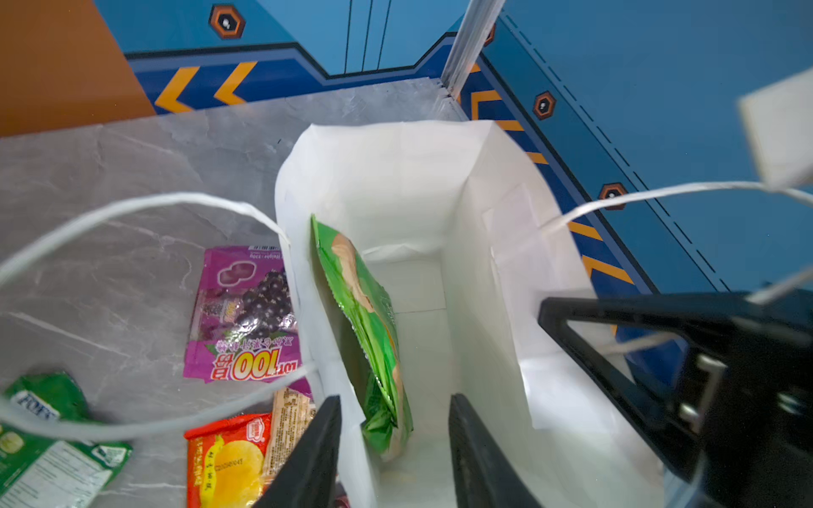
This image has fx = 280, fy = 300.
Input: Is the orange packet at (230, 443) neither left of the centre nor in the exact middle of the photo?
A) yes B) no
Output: B)
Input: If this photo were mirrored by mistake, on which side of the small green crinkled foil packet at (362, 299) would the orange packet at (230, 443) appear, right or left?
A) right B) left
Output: A)
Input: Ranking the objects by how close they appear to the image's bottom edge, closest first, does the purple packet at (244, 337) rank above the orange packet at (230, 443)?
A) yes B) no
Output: B)
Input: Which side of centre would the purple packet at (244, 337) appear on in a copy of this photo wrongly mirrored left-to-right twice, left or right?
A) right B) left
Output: B)
